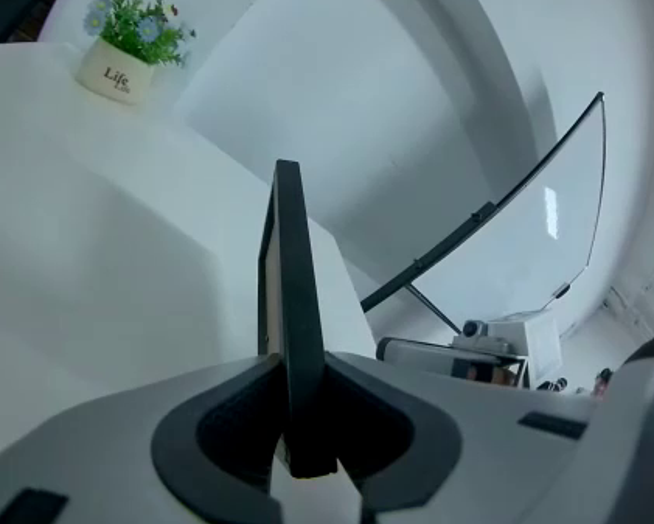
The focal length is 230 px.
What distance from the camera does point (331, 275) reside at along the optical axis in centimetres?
48.0

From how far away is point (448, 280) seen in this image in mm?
721

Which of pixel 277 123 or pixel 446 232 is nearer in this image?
pixel 277 123

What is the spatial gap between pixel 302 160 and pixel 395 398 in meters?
0.71

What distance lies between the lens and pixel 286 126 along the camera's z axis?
594 mm

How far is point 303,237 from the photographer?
0.12 m

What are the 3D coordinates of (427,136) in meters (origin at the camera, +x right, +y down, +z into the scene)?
(0.348, -0.411, 0.700)

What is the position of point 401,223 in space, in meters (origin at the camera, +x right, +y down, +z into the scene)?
(0.299, -0.151, 0.918)

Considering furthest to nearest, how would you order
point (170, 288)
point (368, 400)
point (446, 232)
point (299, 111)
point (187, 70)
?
point (446, 232) > point (299, 111) > point (187, 70) > point (170, 288) > point (368, 400)

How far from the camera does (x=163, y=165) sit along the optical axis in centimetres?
25.8

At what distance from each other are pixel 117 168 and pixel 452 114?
903 millimetres

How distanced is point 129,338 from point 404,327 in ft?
5.07

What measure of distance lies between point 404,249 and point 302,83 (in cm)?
76.4

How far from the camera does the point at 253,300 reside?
255 mm

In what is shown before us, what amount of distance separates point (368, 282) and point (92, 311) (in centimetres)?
105.9

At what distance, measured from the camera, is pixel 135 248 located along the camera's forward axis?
0.542 ft

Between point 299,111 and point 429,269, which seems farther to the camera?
point 429,269

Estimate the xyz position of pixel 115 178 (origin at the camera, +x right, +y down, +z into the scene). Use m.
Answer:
(-0.222, -0.086, 0.179)

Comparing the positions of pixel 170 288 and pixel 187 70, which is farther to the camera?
pixel 187 70

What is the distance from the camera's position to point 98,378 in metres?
0.09

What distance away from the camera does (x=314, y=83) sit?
531mm

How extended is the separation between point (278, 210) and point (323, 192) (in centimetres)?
67.2

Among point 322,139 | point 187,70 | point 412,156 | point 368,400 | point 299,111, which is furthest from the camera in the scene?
point 412,156
